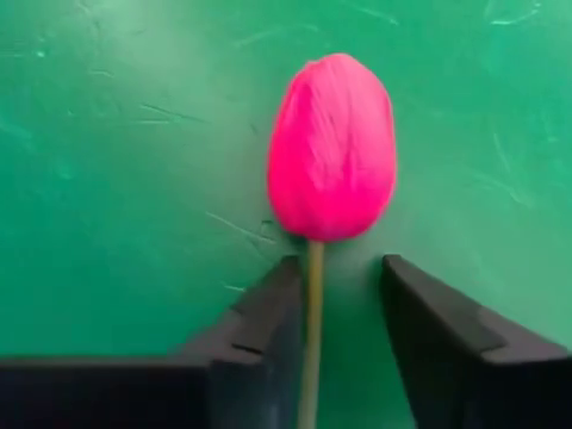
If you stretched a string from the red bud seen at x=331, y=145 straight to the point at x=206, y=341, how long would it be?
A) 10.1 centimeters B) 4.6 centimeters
B
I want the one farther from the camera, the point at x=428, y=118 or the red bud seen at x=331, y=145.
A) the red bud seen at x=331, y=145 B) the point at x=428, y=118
B
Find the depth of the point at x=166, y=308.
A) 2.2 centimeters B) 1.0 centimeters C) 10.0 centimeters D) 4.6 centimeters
C
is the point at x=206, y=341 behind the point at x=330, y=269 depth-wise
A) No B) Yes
A
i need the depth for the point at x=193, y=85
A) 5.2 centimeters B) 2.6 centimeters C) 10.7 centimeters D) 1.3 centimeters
C
